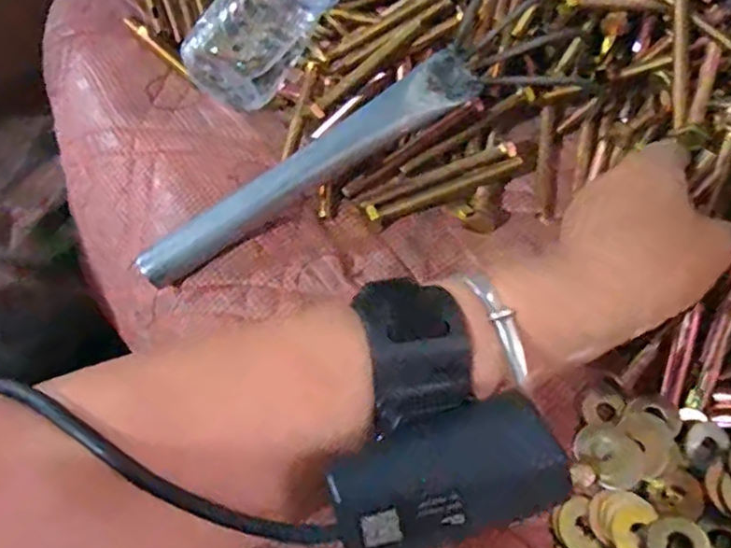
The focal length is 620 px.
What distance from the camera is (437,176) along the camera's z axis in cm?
38.0

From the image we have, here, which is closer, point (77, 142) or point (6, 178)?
point (77, 142)

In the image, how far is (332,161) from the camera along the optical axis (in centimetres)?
35.6

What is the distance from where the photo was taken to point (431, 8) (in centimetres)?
41.4

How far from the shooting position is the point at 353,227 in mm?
368

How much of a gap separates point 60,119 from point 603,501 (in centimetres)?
42.4

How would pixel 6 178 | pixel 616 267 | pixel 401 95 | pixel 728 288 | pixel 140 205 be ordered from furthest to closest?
pixel 6 178 > pixel 140 205 > pixel 401 95 > pixel 728 288 > pixel 616 267

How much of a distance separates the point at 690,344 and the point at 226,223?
252mm

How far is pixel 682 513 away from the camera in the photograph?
27.3cm

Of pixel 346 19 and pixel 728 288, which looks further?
pixel 346 19

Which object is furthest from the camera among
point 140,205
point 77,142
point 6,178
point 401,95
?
point 6,178

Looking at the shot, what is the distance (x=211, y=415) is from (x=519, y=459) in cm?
9.6

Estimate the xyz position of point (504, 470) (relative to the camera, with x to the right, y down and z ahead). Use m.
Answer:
(0.043, 0.060, 0.193)

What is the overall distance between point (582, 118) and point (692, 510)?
25.3cm

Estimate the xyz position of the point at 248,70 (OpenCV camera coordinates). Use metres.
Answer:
(-0.076, -0.133, 0.398)

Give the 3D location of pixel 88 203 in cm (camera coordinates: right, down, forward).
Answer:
(-18.6, -4.9, 42.1)

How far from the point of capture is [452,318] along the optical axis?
226 millimetres

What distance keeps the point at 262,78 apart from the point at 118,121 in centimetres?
10.1

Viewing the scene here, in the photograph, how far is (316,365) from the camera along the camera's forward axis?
0.209 meters

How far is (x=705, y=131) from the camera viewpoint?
0.342m

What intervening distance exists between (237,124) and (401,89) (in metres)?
0.124

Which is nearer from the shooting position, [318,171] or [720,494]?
[720,494]

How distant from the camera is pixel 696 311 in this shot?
30.5 cm
